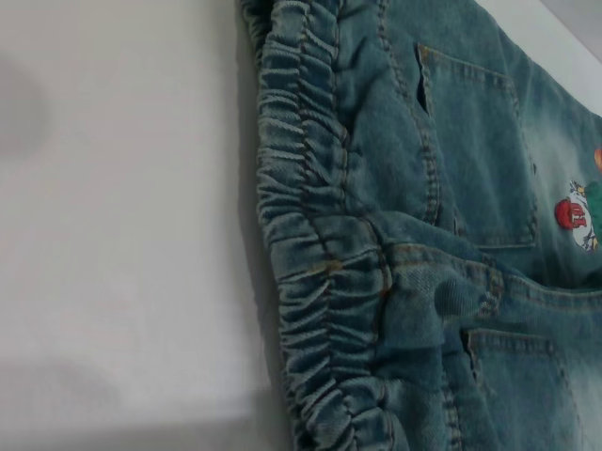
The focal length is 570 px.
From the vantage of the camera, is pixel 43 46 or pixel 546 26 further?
pixel 546 26

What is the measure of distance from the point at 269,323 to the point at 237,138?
75 millimetres

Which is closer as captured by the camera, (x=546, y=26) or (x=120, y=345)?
(x=120, y=345)

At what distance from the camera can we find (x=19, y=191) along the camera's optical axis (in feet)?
0.54

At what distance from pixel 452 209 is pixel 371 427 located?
0.14 metres

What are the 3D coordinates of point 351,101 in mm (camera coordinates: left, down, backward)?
(-26, -61, -270)

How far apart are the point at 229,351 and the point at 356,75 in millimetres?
148

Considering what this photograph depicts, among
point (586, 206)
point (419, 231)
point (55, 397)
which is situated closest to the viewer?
point (55, 397)

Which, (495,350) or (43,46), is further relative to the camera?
(495,350)

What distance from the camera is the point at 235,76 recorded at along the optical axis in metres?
0.24

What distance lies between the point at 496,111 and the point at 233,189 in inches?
9.28

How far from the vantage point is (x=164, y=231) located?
0.643ft

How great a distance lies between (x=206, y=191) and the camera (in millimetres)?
214

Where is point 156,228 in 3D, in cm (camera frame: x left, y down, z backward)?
(4.7, -0.1, -19.4)

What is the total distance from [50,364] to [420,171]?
0.19 meters

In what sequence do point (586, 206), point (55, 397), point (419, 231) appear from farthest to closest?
point (586, 206) > point (419, 231) > point (55, 397)

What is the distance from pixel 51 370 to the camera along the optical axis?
0.16m

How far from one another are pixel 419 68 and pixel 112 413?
9.93 inches

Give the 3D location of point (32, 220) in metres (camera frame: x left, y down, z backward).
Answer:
(0.075, -0.003, -0.165)

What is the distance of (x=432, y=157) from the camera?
29.6cm

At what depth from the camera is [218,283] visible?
0.21 meters

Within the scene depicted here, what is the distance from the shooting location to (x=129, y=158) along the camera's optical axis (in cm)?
19.3

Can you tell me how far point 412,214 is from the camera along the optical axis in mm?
274
